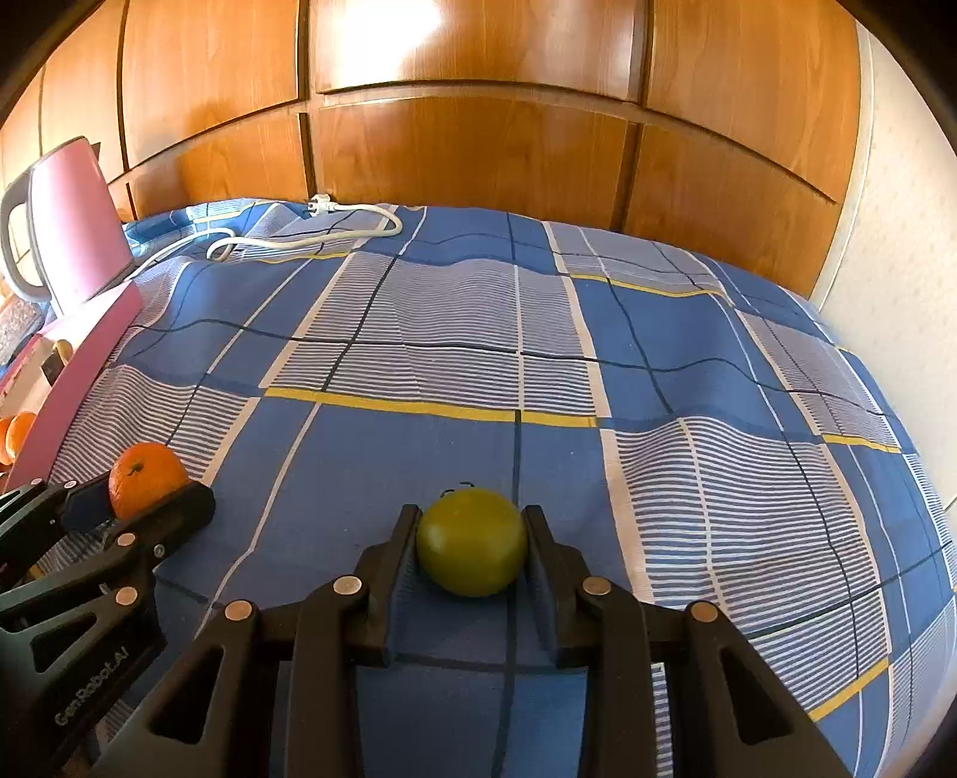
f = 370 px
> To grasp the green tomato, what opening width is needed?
3.2 cm.
